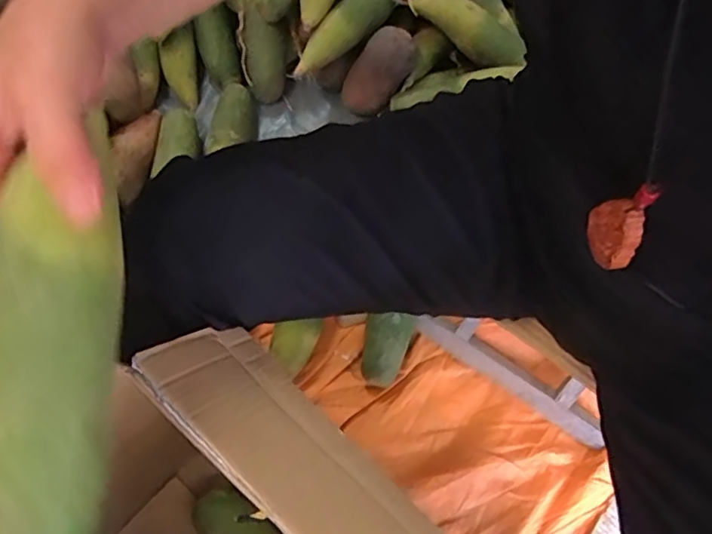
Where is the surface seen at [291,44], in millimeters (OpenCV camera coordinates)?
(-97, -333, 879)

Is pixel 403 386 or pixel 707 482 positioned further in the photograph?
pixel 403 386

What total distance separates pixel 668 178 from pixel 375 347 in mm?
465

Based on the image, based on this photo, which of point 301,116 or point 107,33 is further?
point 301,116

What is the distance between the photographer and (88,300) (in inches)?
9.97

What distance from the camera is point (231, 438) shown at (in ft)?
1.091

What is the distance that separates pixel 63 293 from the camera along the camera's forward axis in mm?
245

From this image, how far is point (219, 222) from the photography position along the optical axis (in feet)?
1.238

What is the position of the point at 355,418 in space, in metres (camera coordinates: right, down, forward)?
(0.000, 0.180, 0.698)

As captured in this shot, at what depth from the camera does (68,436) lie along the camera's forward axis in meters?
0.246

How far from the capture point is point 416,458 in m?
0.681

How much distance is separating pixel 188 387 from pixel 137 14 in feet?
0.679

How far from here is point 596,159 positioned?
1.022ft

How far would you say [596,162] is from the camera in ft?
1.028

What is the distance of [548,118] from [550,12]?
2.66 inches

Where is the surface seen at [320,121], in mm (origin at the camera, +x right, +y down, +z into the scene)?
(-54, -221, 891)

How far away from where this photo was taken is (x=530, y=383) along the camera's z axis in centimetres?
71.0

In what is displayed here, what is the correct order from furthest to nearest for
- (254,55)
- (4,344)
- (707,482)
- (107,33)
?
(254,55), (707,482), (107,33), (4,344)

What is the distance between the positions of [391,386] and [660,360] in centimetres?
36.5

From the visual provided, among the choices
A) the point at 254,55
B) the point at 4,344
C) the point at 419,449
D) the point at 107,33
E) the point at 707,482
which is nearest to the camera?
the point at 4,344

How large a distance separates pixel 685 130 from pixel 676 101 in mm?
13

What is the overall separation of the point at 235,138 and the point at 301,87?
139 mm

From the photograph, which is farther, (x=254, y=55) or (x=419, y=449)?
(x=254, y=55)
